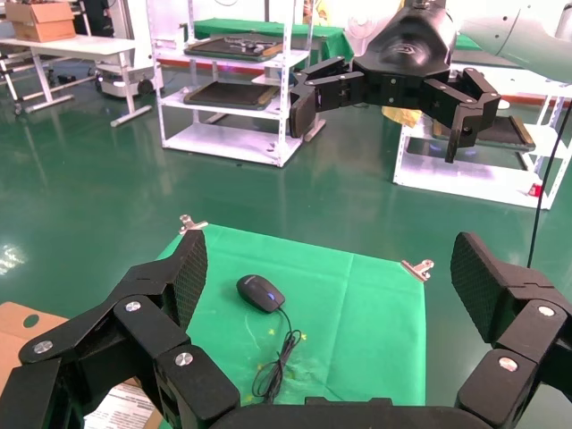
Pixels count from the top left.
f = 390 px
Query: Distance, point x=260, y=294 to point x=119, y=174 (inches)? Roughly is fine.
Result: 91 in
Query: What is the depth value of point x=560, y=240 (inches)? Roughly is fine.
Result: 85 in
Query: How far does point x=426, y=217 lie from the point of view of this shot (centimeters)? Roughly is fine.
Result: 238 cm
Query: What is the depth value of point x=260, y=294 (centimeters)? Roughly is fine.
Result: 76 cm
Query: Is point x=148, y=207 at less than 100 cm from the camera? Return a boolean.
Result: false
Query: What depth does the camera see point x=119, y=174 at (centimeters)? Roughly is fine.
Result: 274 cm
